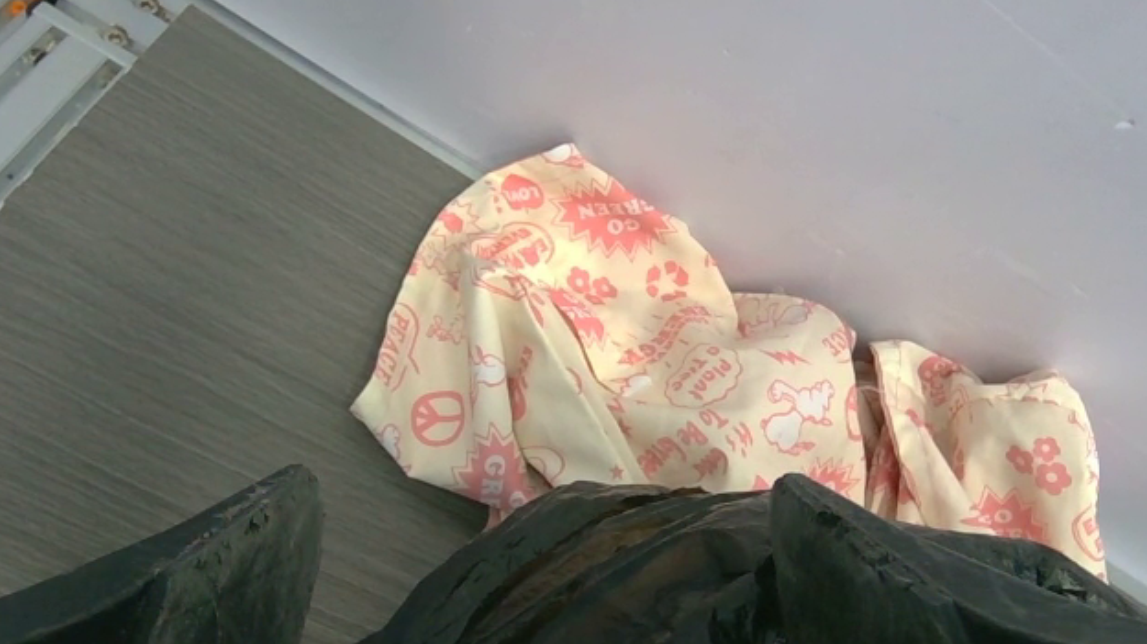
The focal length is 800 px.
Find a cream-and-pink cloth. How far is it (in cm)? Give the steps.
Position in the image: (580, 364)
Opposite edges: (407, 277), (1102, 555)
Span in pixels = sqrt((1102 - 407)**2 + (555 - 277)**2) = 749 px
Actual span ~ 39.1 cm
Depth = focal length * actual span / span in pixels = 800 * 39.1 / 749 = 41.8 cm
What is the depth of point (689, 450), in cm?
38.2
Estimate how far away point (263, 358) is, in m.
0.379
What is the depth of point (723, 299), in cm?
48.5
